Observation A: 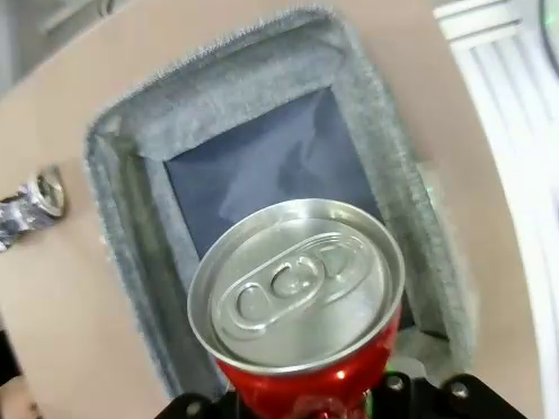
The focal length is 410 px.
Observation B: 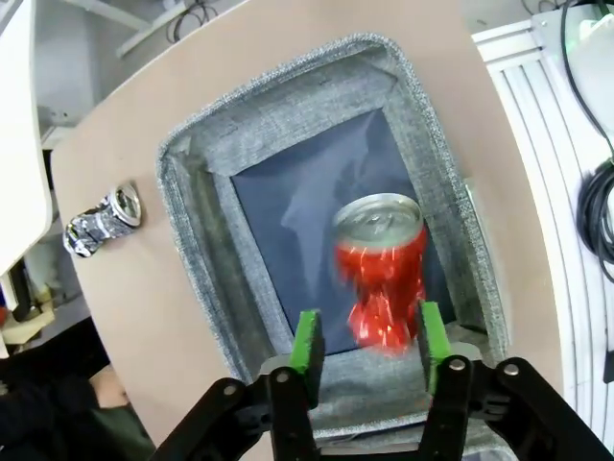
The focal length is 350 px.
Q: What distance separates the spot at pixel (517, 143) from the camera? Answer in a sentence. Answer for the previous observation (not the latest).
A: The spot at pixel (517, 143) appears at a camera distance of 41.1 centimetres.
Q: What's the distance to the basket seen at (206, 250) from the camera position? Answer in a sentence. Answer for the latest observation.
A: The range from the camera to the basket seen at (206, 250) is 30.4 centimetres.
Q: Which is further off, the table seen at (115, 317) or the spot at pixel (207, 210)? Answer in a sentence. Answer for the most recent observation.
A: Comparing the spot at pixel (207, 210) and the table seen at (115, 317), the more distant object is the table seen at (115, 317).
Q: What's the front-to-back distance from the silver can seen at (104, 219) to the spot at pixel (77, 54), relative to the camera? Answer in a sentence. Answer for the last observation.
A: The depth gap between the silver can seen at (104, 219) and the farther spot at pixel (77, 54) is 101.3 centimetres.
